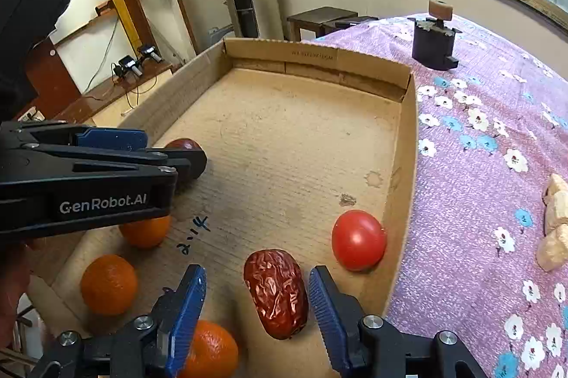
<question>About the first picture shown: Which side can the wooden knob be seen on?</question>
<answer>right</answer>
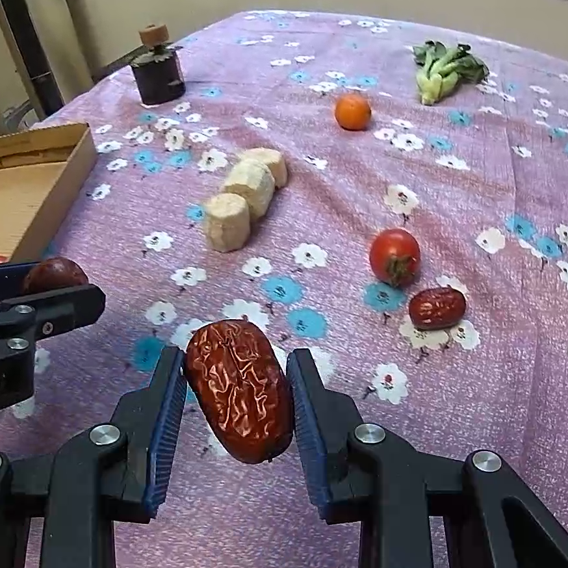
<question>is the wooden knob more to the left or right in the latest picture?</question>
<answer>left</answer>
